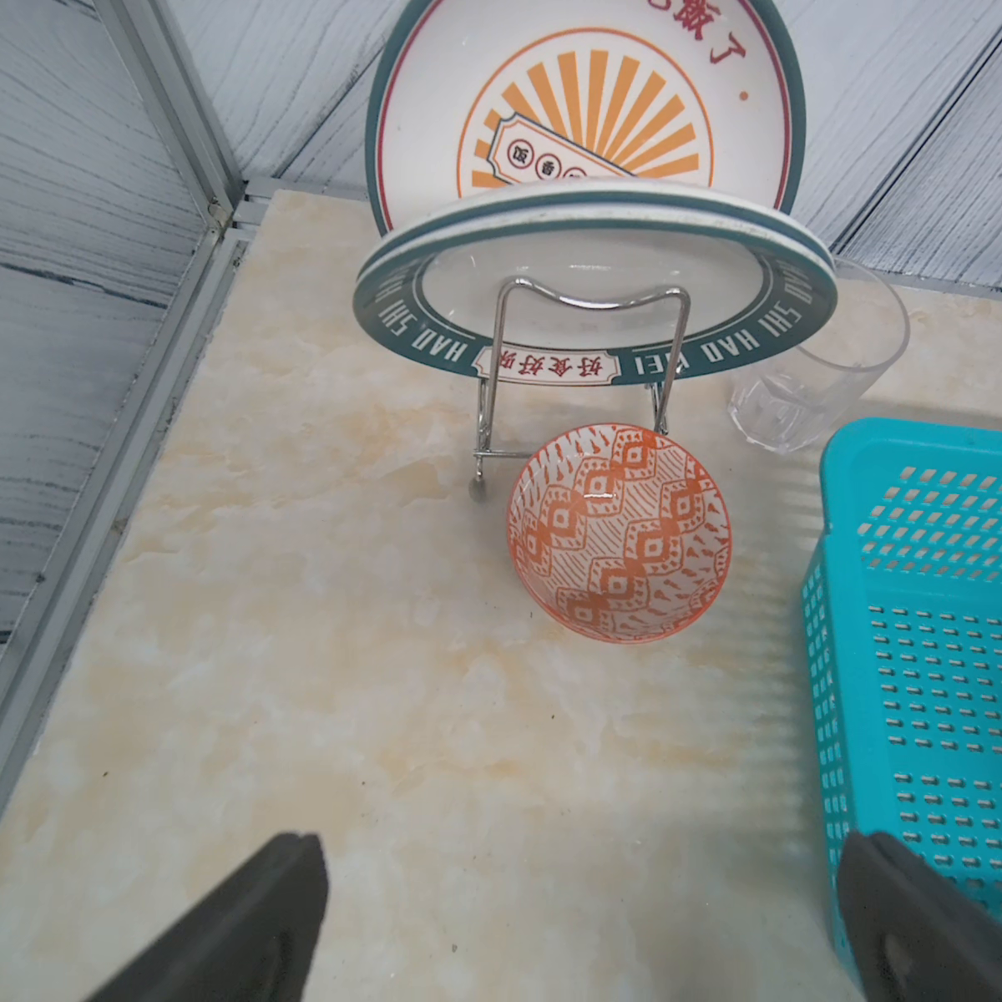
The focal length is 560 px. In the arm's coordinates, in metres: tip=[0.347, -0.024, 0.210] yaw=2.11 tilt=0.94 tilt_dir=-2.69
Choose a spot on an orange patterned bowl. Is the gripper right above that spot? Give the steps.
Orange patterned bowl: pixel (615, 509)
Where the gripper would land: (519, 839)
Error right in the picture ≈ 0.052 m
Error up in the picture ≈ 0.162 m
Picture right, in the arm's axes = (cos(yaw), sin(yaw)) = (cos(2.11), sin(2.11)) = (-0.513, 0.858)
Picture up, in the arm's axes = (-sin(yaw), cos(yaw)) = (-0.858, -0.513)
Move = error right × picture right + error up × picture up = 0.052 × (-0.513, 0.858) + 0.162 × (-0.858, -0.513) = (-0.166, -0.038) m
Goal = tip + move = (0.347, -0.024) + (-0.166, -0.038) = (0.181, -0.062) m
Length of the move = √((-0.166)² + (-0.038)²) = 0.170 m
Lined up (within 0.02 m)? 0.170 ≥ 0.02, so no
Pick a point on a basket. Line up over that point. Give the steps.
Basket: pixel (999, 554)
Where the gripper would land: (519, 839)
Error right in the picture ≈ 0.265 m
Error up in the picture ≈ 0.133 m
Picture right, in the arm's axes = (cos(yaw), sin(yaw)) = (cos(2.11), sin(2.11)) = (-0.513, 0.858)
Picture up, in the arm's axes = (-sin(yaw), cos(yaw)) = (-0.858, -0.513)
Move = error right × picture right + error up × picture up = 0.265 × (-0.513, 0.858) + 0.133 × (-0.858, -0.513) = (-0.250, 0.159) m
Goal = tip + move = (0.347, -0.024) + (-0.250, 0.159) = (0.097, 0.135) m
Length of the move = √((-0.250)² + 0.159²) = 0.296 m
Lined up before moving (within 0.02 m)? 0.296 ≥ 0.02, so no
